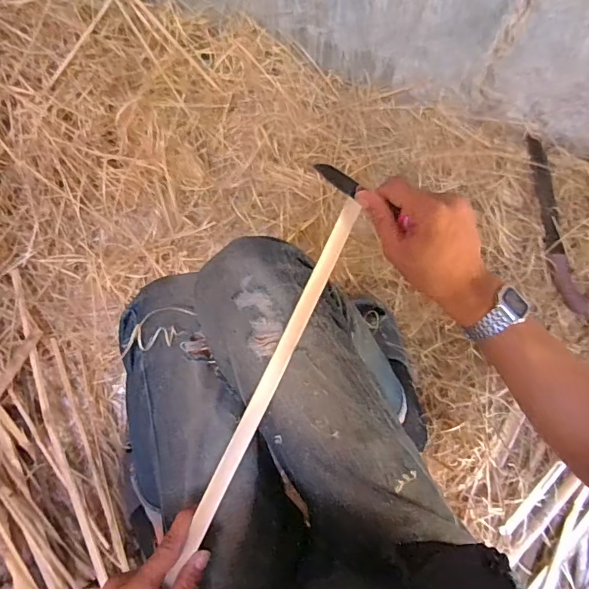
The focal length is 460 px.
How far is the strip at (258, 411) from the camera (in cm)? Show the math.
Opposite edges: (356, 200), (168, 588)
Physical span ≈ 40.0 cm
Span in pixels = sqrt((356 - 168)^2 + (588 - 200)^2) = 431 px
Distance from the camera = focal length * physical span / span in pixels = 460 * 40.0 / 431 = 42.7 cm
